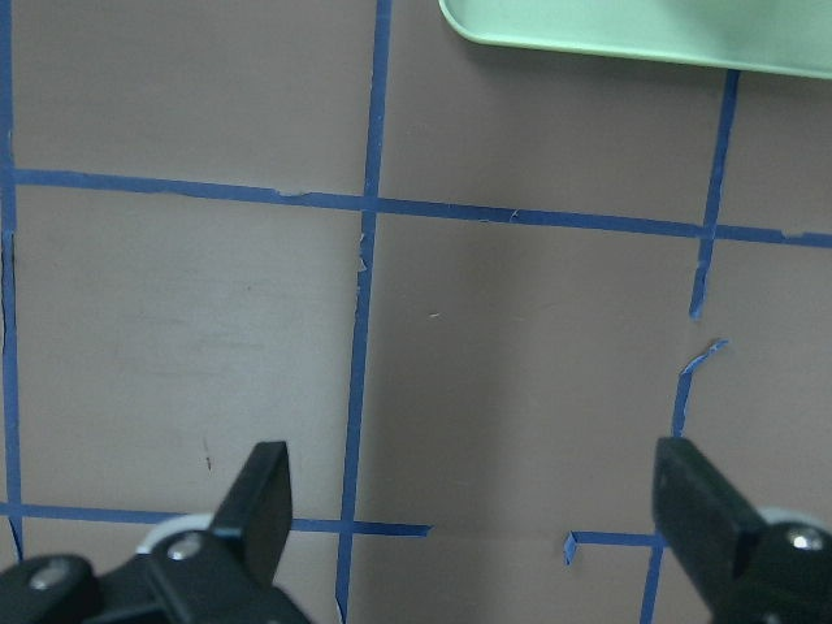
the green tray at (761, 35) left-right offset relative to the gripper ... 20.7 centimeters right
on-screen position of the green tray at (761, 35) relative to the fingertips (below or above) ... above
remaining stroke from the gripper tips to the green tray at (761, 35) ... 29.4 centimeters
